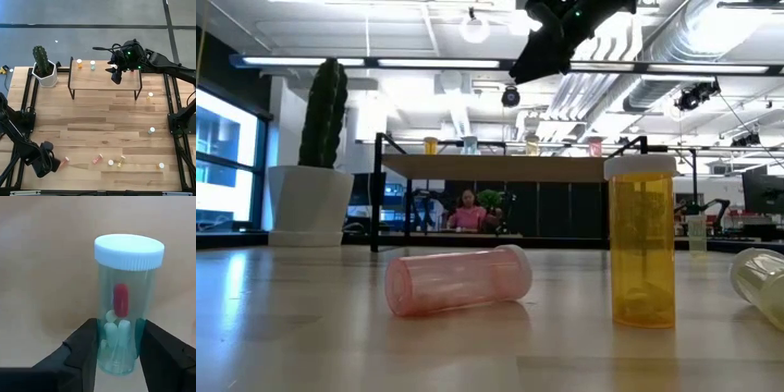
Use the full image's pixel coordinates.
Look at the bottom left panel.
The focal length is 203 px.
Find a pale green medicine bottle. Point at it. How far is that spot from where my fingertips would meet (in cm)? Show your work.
Where the fingertips would meet: pixel (121, 328), depth: about 11.0 cm
Pale green medicine bottle: pixel (121, 304), depth: about 8.6 cm
Ahead = object depth - fingertip depth = 8.6 - 11.0 = -2.4 cm
Right of the fingertips: about -0.2 cm
Down from the fingertips: about -1.4 cm
Total distance = sqrt(ahead^2 + right^2 + down^2) = sqrt((-2.4)^2 + (-0.2)^2 + (-1.4)^2) = 2.8 cm
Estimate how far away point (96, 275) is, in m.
0.11
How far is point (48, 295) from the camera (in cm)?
11.5
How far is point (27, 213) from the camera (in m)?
0.10
